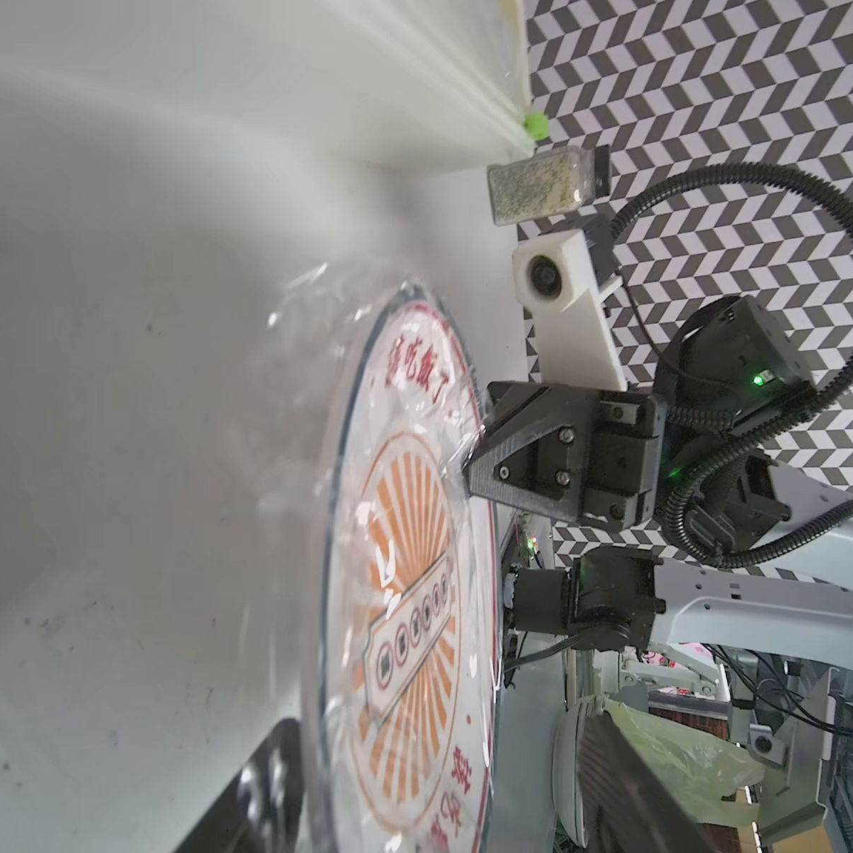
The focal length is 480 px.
Question: i need the depth for the plastic wrap at (401,644)
Use centimeters.
Answer: 15.0 centimetres.

Question: How far laterally do the gripper fingers have to travel to be aligned with the plastic wrap at (401,644)? Use centimeters.
Answer: Right: 0.2 centimetres.

